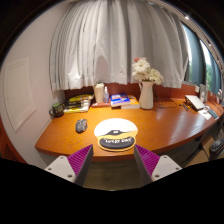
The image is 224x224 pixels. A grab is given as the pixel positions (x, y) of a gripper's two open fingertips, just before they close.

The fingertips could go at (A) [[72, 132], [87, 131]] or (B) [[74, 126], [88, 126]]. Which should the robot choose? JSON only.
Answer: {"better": "B", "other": "slips"}

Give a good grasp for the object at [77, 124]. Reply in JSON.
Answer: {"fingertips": [[75, 127], [87, 126]]}

